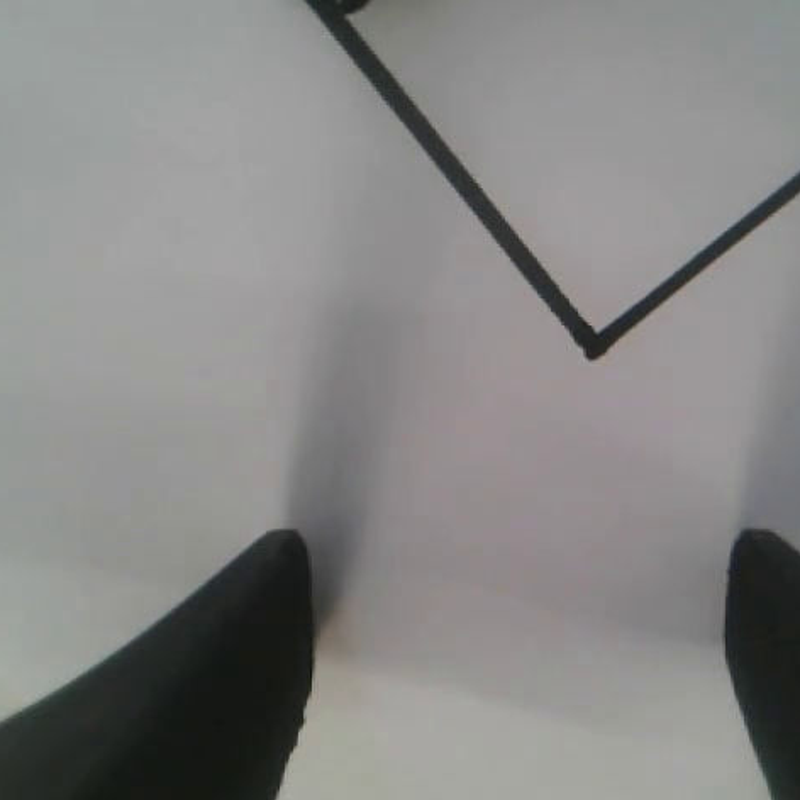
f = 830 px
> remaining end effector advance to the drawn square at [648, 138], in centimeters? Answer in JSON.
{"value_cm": 2.8}
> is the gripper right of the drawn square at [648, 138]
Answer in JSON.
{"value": false}
